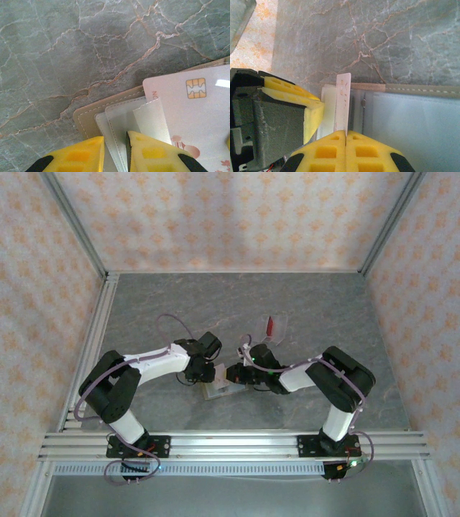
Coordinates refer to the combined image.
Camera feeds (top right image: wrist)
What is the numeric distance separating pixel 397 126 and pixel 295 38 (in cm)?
25.4

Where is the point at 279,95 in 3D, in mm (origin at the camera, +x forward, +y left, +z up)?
(110, 52, -8)

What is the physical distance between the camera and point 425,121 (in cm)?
7.7

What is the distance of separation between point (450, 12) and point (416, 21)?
0.055ft

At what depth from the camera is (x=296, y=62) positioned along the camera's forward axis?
10.32 inches

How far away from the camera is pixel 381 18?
0.345ft

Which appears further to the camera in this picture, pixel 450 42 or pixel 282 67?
pixel 282 67

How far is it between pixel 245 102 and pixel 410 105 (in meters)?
0.104

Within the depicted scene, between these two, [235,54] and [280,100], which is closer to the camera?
[280,100]

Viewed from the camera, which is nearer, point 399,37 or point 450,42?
point 450,42

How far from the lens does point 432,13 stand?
0.252 ft

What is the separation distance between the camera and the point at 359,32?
0.407 feet

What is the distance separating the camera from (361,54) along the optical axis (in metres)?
0.121

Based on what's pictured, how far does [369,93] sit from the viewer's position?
111 mm

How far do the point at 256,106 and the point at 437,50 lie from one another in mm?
112

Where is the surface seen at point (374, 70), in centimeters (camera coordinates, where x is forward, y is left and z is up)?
(10.9, -2.1, 1.1)

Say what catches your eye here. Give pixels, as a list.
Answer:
- thin white strip (342, 102)

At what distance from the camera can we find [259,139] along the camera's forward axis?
9.7cm
